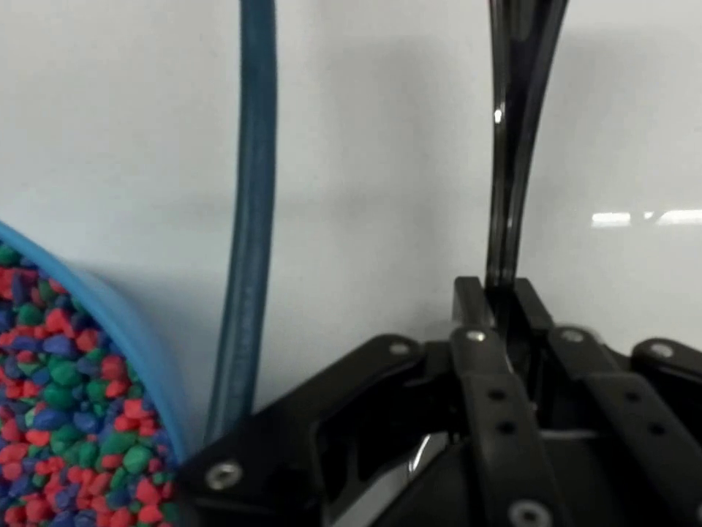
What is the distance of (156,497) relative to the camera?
0.485ft

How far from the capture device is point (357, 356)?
120 millimetres

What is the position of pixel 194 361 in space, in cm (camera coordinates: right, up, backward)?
(-5.5, -3.4, -19.4)

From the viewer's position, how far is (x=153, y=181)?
0.615ft

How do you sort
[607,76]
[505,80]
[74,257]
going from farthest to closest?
1. [74,257]
2. [607,76]
3. [505,80]

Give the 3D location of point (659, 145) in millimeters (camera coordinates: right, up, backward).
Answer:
(103, 39, -171)

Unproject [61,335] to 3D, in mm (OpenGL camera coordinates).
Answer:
(-75, -19, -146)

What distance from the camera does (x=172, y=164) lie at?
0.186 metres

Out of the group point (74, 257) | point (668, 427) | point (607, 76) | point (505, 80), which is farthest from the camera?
point (74, 257)

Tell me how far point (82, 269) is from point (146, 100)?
0.200 feet

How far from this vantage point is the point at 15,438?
169mm

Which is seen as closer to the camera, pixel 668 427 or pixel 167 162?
pixel 668 427

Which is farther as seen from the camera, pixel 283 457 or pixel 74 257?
pixel 74 257

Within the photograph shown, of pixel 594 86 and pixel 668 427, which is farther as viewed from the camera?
pixel 594 86

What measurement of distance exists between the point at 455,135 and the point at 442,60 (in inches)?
0.97

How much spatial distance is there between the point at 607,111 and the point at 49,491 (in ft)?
0.687

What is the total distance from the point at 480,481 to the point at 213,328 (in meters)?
0.135

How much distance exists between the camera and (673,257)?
17.6 cm

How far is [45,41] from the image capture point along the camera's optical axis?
0.611 ft

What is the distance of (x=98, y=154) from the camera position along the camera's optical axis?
0.189 meters

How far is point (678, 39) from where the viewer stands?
6.56 inches

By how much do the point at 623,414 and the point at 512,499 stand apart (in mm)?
33

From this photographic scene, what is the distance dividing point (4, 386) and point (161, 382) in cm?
6.8
